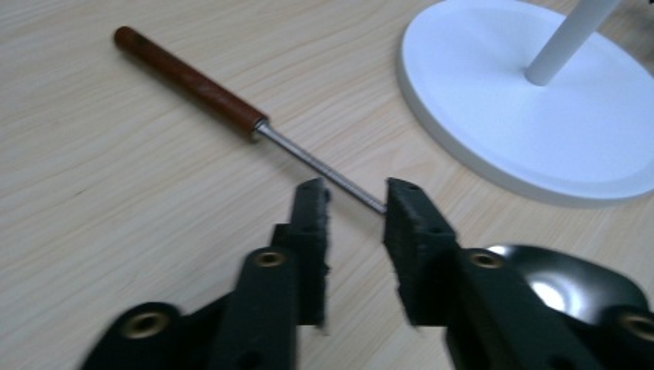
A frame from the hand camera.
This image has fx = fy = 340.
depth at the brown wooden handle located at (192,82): 19.5 cm
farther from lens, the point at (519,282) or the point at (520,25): the point at (520,25)
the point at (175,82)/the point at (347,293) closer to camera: the point at (347,293)
